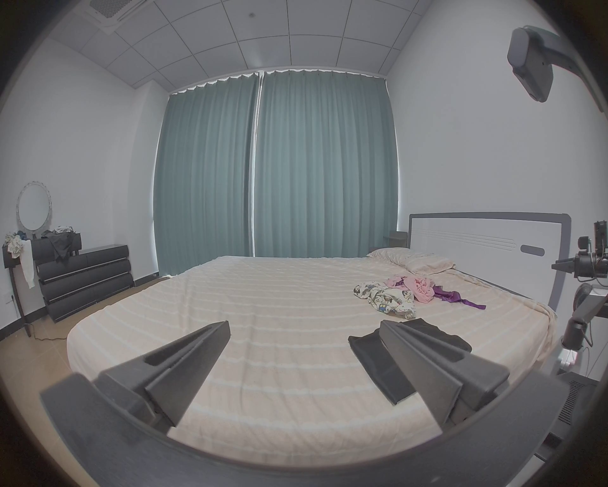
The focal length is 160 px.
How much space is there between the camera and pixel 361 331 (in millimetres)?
482

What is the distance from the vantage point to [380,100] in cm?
163.9

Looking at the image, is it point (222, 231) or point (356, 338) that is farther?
point (222, 231)

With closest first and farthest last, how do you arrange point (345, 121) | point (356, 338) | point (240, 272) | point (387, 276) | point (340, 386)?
point (340, 386) → point (356, 338) → point (387, 276) → point (240, 272) → point (345, 121)

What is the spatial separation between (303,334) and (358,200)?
1.71 meters

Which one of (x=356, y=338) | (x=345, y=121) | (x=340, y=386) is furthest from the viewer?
(x=345, y=121)

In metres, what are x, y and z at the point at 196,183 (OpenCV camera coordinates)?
(-1.355, -0.757, 1.792)

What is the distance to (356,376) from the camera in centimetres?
31.1

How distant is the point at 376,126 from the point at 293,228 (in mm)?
1689

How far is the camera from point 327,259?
5.004 feet

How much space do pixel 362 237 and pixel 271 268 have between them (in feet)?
4.02

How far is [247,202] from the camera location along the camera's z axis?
1.83 m

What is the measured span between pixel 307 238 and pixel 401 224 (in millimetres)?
1148

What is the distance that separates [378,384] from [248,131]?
2.36 meters

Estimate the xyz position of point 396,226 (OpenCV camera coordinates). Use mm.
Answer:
(1177, -216, 1890)

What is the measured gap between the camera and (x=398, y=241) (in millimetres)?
1709

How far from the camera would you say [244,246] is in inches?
75.02

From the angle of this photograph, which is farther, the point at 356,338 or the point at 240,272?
the point at 240,272

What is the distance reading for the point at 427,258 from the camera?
1.03 meters

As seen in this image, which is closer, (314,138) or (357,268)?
(357,268)

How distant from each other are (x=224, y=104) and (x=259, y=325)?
8.433 ft

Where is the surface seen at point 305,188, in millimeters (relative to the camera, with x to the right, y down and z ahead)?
(25, -626, 1822)

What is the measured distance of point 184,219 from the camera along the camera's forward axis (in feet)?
6.09
